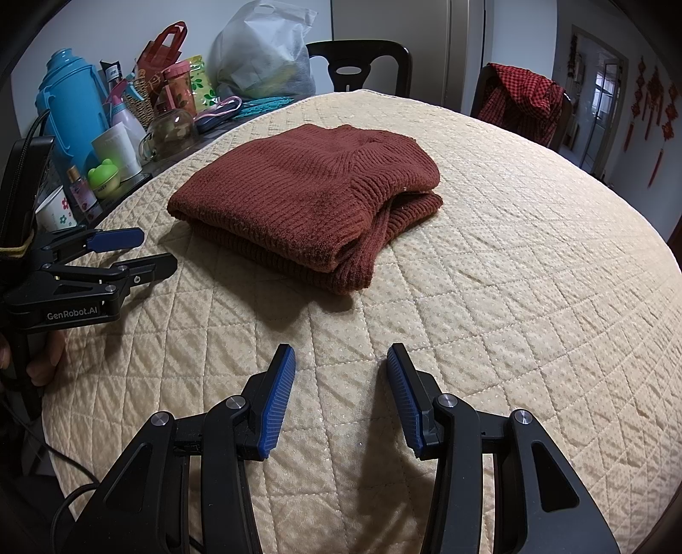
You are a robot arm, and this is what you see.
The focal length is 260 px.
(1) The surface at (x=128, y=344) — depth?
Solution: 12.8 cm
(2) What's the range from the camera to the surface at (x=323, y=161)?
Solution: 17.9 cm
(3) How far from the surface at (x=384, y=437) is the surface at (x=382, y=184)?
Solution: 13.2 cm
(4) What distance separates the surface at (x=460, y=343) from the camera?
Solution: 12.6 cm
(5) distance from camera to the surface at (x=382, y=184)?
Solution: 14.2 cm
